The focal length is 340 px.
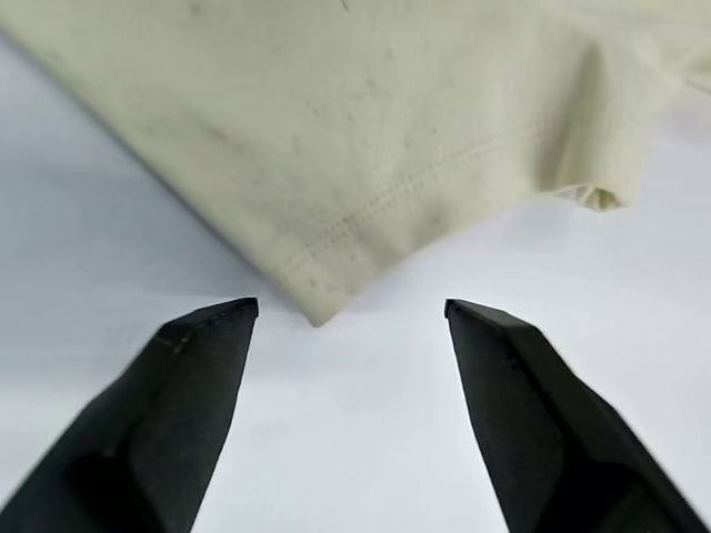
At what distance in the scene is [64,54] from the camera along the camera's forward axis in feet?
0.250

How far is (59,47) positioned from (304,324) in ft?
0.295

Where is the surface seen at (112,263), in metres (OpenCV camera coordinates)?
(-0.065, -0.006, 0.091)

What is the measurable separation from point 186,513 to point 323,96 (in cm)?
9.8

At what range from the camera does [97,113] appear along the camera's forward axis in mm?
83

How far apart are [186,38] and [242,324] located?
7.0 cm

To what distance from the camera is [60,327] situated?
0.091 meters

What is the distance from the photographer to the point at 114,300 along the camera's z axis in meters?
0.093

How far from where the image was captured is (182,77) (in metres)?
0.080

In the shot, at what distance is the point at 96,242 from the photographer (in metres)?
0.089

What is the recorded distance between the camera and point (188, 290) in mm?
99

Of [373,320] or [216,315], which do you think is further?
[373,320]

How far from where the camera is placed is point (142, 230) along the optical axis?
0.092 m

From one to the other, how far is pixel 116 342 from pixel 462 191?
107 mm

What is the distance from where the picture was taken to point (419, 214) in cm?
9.6

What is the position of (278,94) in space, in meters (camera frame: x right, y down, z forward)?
(-0.019, -0.048, 0.084)

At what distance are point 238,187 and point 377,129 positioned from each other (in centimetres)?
4.0

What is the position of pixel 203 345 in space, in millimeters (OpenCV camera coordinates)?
(-31, 12, 70)
